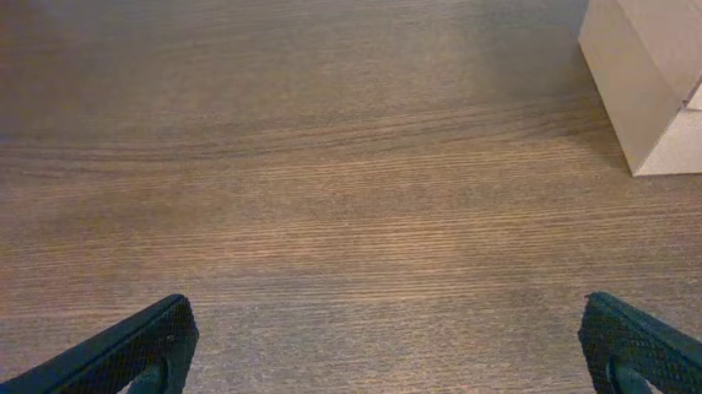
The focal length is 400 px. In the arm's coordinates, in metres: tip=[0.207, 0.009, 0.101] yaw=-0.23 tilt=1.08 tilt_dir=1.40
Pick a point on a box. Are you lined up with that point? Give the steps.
Box: at (682, 38)
Spot straight below the gripper: (416, 386)
Error right in the image ≈ 0.132 m
Error up in the image ≈ 0.133 m
Image right, in the arm's axes = (cos(yaw), sin(yaw)) = (cos(-0.23), sin(-0.23)) = (0.974, -0.228)
Image up, in the arm's axes = (-sin(yaw), cos(yaw)) = (0.228, 0.974)
Move = error right * image right + error up * image up = 0.132 * (0.974, -0.228) + 0.133 * (0.228, 0.974) = (0.159, 0.099) m
New position = tip + move = (0.207, 0.009) + (0.159, 0.099) = (0.366, 0.108) m
Length of the move = sqrt(0.159^2 + 0.099^2) = 0.187 m
Lined up (within 0.02 m)? 0.187 >= 0.02, so no
